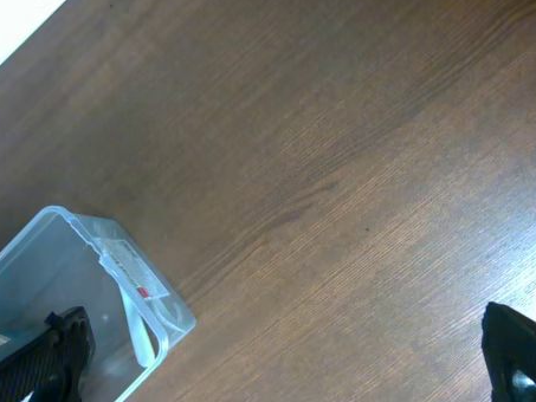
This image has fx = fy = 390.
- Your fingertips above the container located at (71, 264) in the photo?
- No
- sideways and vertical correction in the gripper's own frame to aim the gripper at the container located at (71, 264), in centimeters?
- Left 25.1 centimeters; down 20.5 centimeters
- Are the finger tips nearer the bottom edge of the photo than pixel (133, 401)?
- No
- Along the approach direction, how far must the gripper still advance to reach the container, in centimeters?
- 30.8 centimeters
